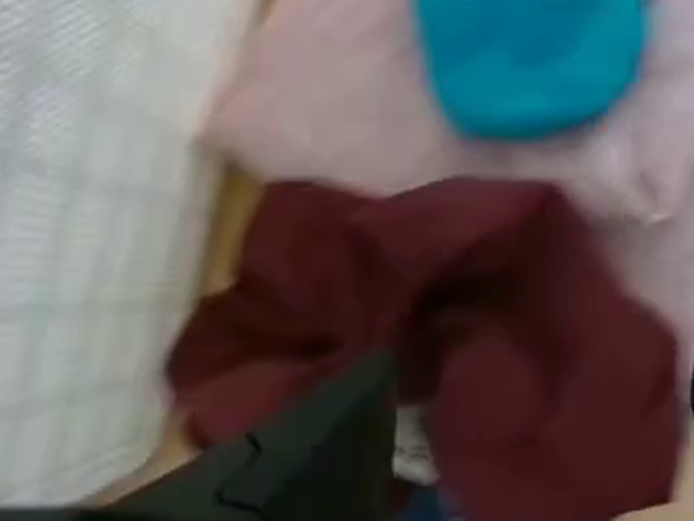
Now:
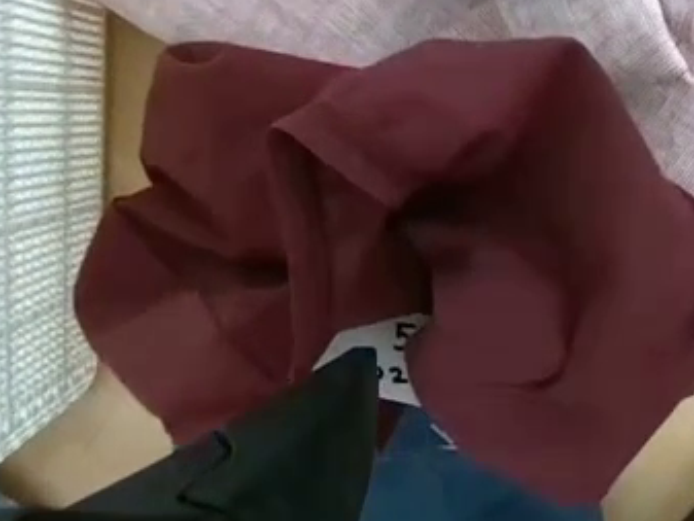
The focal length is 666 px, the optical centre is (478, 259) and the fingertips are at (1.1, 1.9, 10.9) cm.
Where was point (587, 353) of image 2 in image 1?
[564, 409]
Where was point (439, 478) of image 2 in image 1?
out of view
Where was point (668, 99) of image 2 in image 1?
[640, 240]
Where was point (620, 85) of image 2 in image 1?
[598, 223]
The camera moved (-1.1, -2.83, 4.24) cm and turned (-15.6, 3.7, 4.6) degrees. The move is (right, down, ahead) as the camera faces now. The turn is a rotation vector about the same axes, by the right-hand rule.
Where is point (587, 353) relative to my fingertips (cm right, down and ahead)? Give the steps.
Match in image 1: (564, 409)
Lens distortion: small
Without the rotation = (564, 409) rotated by (15.6, -3.7, -4.6) degrees = (523, 220)
Shift in y = 220 − 353 = -133 px
Pixels from centre = 220 − 259 = -39 px
Depth = (focal length × move down − pixels from centre × move ahead) / shift = (666 × (-2.83) − (-39) × 4.24) / (-133) = (-1884.78 − (-165.36)) / (-133) = -1719.42 / (-133) = 12.9 cm
Right of the camera = (x − centre x) × depth / focal length = (587 − 478) × 12.9 / 666 = 2.1 cm
Down from the camera = (y − centre y) × depth / focal length = (353 − 259) × 12.9 / 666 = 1.8 cm
From the fingertips = (right, down, depth) − fingertips = (2.1, 1.8, 12.9) − (1.1, 1.9, 10.9) = (1.0, -0.1, 2.0) cm
Between the fingers? no
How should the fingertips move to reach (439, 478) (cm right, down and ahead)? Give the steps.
Match in image 1: out of view, so can't triangulate
Depth ≈ 22.3 cm
Right of the camera = (x − centre x) × depth / focal length = (439 − 478) × 22.3 / 666 = -1.3 cm
Down from the camera = (y − centre y) × depth / focal length = (478 − 259) × 22.3 / 666 = 7.3 cm
From the fingertips = (right, down, depth) − fingertips = (-1.3, 7.3, 22.3) − (1.1, 1.9, 10.9) = (-2.4, 5.4, 11.4) cm
Between the fingers? no
